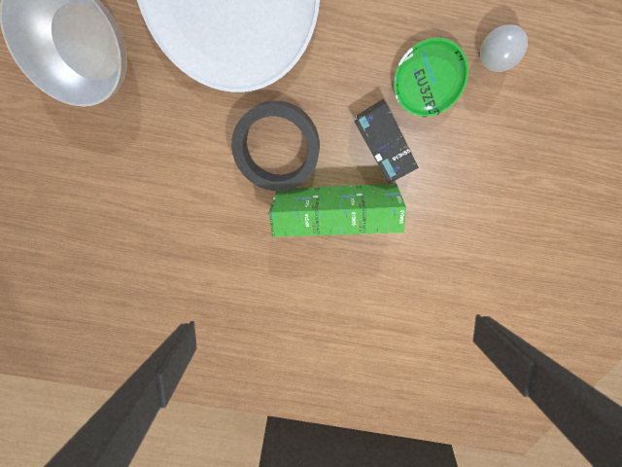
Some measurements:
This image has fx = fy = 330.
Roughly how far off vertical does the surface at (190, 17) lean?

~90°

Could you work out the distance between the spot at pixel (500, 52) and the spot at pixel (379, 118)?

~12.1 centimetres

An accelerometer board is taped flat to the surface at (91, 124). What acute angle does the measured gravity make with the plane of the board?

~90°

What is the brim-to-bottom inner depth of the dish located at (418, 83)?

~1.0 centimetres

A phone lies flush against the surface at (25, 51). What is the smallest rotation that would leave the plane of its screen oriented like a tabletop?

~71°

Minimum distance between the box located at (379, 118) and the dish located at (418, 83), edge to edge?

~1.2 centimetres

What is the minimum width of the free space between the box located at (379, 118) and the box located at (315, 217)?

~1.0 centimetres

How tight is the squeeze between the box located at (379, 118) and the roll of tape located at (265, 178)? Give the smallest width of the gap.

~4.4 centimetres

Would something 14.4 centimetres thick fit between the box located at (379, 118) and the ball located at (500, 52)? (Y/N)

N

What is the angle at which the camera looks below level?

~59°

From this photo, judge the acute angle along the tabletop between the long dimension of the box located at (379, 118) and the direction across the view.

~57°

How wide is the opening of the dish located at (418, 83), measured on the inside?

~7.0 centimetres

